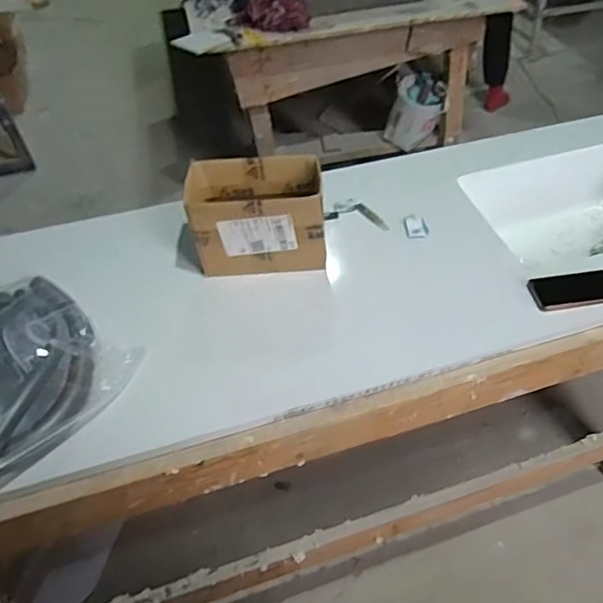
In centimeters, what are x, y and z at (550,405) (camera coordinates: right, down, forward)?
(80.4, 33.7, 163.0)

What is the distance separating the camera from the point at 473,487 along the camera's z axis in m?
1.16

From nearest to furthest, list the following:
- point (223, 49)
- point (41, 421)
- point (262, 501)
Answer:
point (41, 421), point (262, 501), point (223, 49)

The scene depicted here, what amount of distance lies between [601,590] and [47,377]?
128.5 centimetres

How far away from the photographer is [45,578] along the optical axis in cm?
135.5

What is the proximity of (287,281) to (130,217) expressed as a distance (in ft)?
1.37

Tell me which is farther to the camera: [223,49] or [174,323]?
[223,49]

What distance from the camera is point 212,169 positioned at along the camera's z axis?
1050 millimetres

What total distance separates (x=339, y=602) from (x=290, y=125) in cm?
207.5

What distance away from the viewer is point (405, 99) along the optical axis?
2280mm

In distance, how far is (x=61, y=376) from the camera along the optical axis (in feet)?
2.77

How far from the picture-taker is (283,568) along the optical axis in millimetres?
1103

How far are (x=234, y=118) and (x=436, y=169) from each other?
1636 mm

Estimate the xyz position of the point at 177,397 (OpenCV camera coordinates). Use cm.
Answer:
(-19.7, 16.4, 91.6)

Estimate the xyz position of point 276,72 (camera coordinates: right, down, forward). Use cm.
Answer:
(-6.8, -79.7, 208.7)

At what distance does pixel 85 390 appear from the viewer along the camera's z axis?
857 millimetres

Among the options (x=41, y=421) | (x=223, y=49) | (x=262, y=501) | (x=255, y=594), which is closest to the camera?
(x=41, y=421)

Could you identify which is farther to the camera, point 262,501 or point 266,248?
point 262,501

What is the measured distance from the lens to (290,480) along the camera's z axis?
1.56m

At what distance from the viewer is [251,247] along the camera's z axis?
1012 millimetres

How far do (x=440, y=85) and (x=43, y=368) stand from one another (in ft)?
6.47

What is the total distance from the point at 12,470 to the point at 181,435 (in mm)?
232

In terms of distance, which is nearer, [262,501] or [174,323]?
[174,323]
